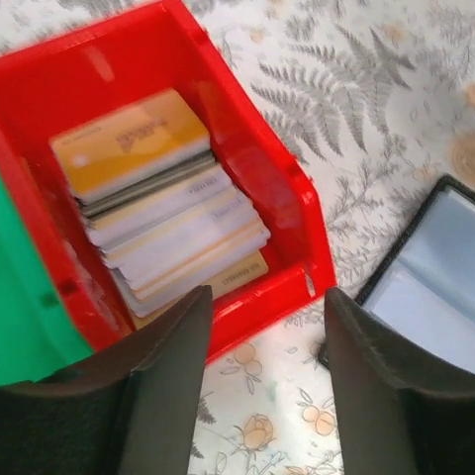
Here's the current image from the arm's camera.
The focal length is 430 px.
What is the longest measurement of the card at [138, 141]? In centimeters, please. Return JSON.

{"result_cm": 8.6}

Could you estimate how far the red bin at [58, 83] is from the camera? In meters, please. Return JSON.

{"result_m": 0.230}

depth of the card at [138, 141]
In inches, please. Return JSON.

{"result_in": 10.2}

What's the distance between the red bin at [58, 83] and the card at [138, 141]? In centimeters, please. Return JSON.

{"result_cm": 5.1}

